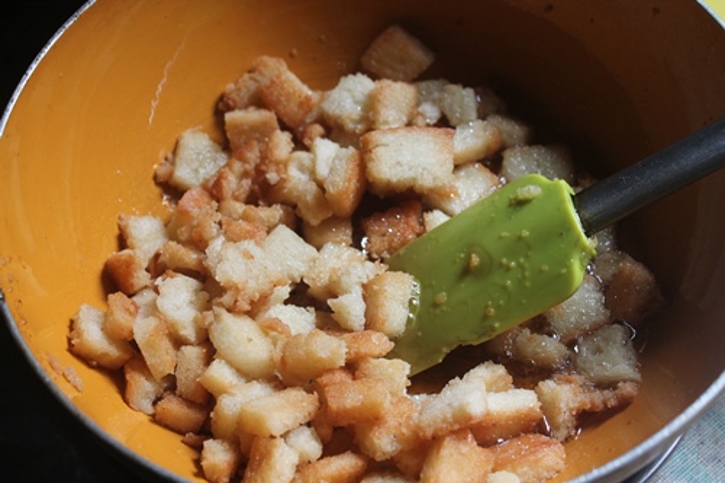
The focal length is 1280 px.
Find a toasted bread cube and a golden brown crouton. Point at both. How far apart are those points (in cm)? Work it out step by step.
Toasted bread cube: pixel (408, 158), depth ≈ 35.6 cm
Golden brown crouton: pixel (334, 469), depth ≈ 30.4 cm
Difference across the image ≈ 7.9 cm
Depth difference = 35.6 - 30.4 = 5.2 cm
Straight-line distance = sqrt(difference across the image^2 + depth difference^2) = sqrt(7.9^2 + 5.2^2) = 9.5 cm
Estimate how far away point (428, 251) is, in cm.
34.4
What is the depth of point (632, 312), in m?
0.34
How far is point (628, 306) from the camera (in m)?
0.34
